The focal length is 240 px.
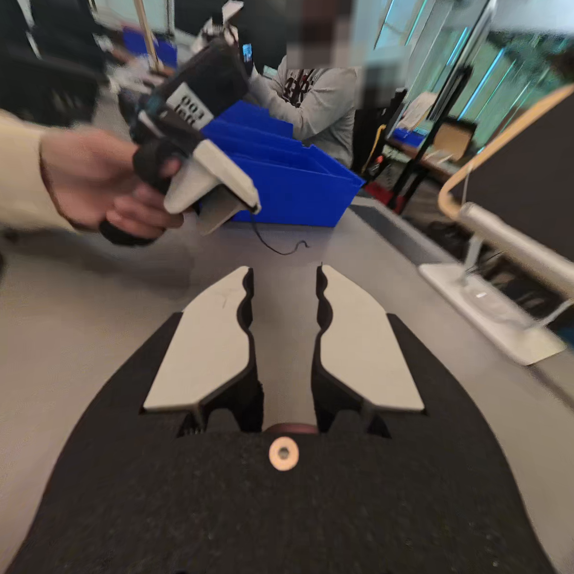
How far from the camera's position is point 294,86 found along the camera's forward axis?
3.758ft

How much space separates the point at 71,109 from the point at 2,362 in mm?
897

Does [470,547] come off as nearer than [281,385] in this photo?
Yes

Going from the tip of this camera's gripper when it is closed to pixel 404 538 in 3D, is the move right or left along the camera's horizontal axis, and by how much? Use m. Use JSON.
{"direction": "right", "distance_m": 0.020}

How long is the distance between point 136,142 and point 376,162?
153.5 centimetres

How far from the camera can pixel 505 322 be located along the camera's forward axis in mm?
421

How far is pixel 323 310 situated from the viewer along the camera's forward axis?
0.100 m

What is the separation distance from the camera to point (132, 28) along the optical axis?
141.2 cm

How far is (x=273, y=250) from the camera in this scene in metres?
0.374

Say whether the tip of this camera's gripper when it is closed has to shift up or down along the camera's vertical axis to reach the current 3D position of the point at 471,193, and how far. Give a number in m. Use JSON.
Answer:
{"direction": "up", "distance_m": 0.137}

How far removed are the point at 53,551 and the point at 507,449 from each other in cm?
34.6

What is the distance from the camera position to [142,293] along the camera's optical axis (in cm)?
24.4

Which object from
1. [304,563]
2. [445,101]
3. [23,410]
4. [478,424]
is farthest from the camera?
[445,101]

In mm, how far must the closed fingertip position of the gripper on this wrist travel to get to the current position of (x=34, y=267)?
254

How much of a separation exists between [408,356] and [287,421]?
0.501 feet

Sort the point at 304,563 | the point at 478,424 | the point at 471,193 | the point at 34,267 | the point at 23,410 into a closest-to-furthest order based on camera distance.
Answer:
the point at 304,563 → the point at 478,424 → the point at 23,410 → the point at 34,267 → the point at 471,193

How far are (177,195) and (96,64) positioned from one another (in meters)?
1.516

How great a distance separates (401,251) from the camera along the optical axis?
520 mm

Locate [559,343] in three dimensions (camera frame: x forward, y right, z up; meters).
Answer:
(0.426, 0.482, -0.099)

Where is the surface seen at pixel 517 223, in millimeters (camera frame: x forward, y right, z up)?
(331, 317, 88)

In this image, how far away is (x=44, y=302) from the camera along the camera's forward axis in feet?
0.677

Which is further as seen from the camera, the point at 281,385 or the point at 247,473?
the point at 281,385

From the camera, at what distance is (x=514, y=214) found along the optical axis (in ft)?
1.107

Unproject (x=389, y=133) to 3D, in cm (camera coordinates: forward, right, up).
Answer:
(228.1, 97.3, 145.1)

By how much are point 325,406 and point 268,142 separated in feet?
1.872

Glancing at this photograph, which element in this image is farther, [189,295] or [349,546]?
[189,295]

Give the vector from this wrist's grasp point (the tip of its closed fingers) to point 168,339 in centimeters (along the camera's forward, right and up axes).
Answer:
(-6.3, -3.9, -2.7)
